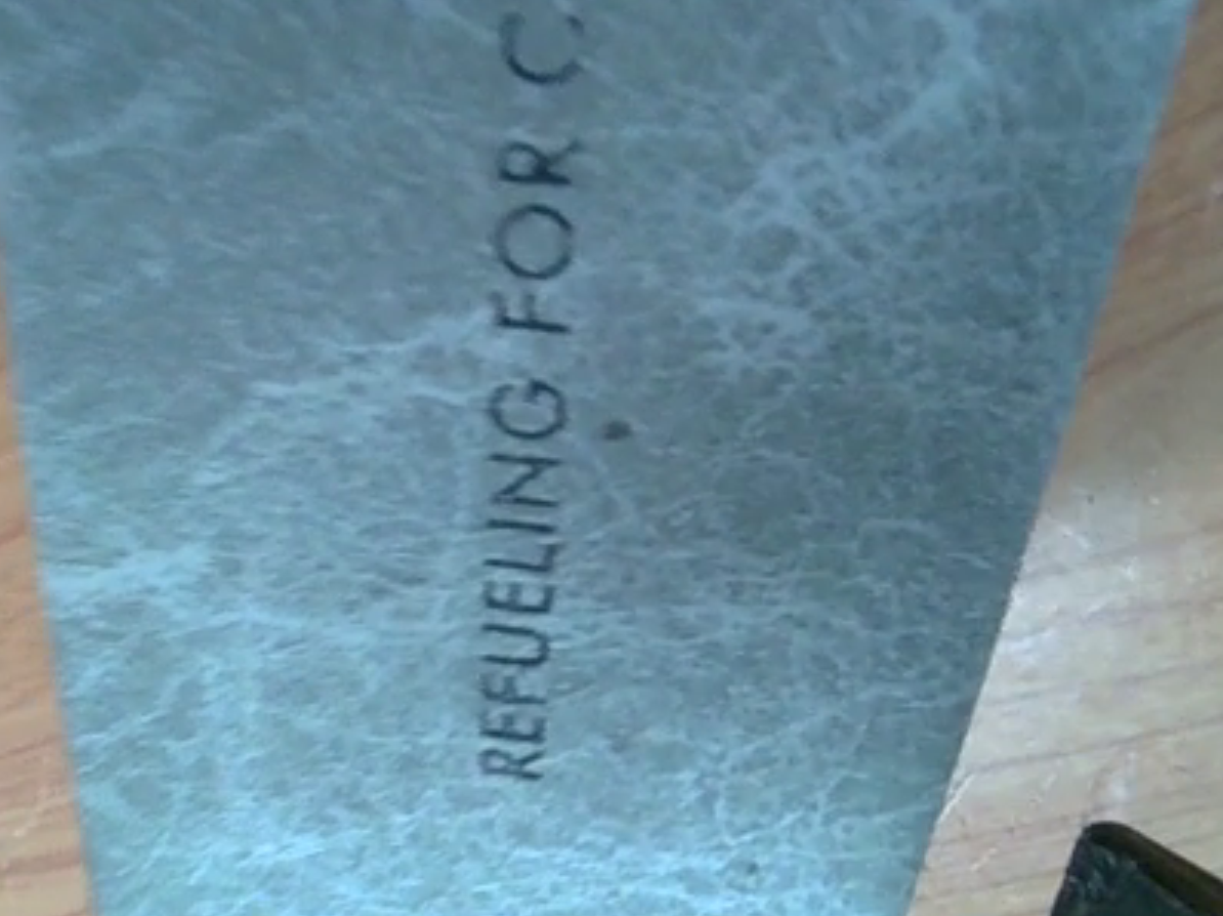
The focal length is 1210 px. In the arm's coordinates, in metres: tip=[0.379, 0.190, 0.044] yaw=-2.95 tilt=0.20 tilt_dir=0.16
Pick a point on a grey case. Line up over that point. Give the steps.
Grey case: at (573, 336)
Going straight down, the gripper lands at: (466, 861)
Error right in the picture ≈ 0.007 m
Error up in the picture ≈ 0.048 m
Picture right, in the arm's axes = (cos(yaw), sin(yaw)) = (cos(-2.95), sin(-2.95)) = (-0.982, -0.190)
Picture up, in the arm's axes = (-sin(yaw), cos(yaw)) = (0.190, -0.982)
Move = error right · picture right + error up · picture up = 0.007 · (-0.982, -0.190) + 0.048 · (0.190, -0.982) = (0.002, -0.048) m
Target = tip + move = (0.379, 0.190) + (0.002, -0.048) = (0.381, 0.142) m
Distance to move = √(0.002² + (-0.048)²) = 0.048 m
Already lined up (within 0.02 m)? 0.048 ≥ 0.02, so no
